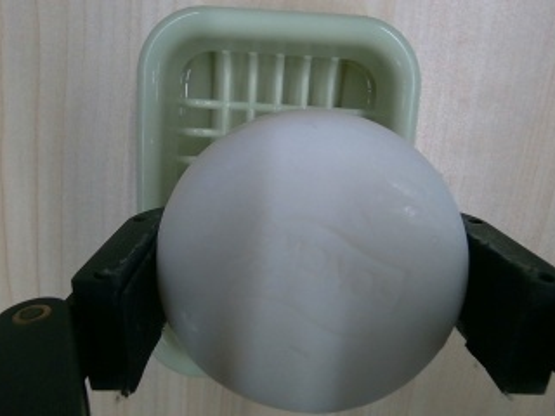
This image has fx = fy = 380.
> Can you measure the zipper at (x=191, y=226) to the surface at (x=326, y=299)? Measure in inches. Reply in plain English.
No zipper in view, so I can't say.
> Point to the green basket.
(x=162, y=78)
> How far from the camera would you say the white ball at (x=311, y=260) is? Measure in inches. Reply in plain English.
The camera's distance to the white ball at (x=311, y=260) comes out to 2.7 inches.
